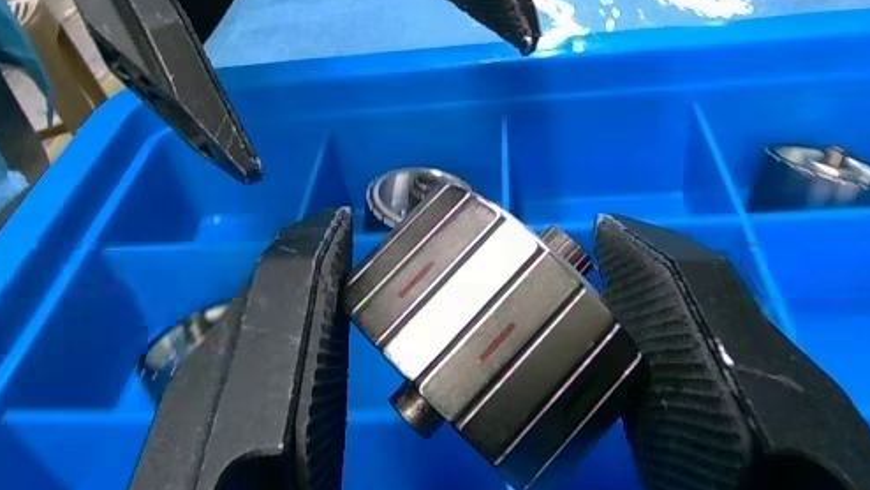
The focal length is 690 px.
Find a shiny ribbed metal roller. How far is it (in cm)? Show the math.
Pixel: (509, 349)
Edges: (390, 234), (598, 436)
Span in the image = sqrt((598 - 390)**2 + (436 - 234)**2) = 290 px
Actual span ~ 3.4 cm
Distance from the camera = focal length * actual span / span in the image = 690 * 3.4 / 290 = 8.1 cm
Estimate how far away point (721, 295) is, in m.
0.075
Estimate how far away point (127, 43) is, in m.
0.114
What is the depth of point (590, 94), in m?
0.188
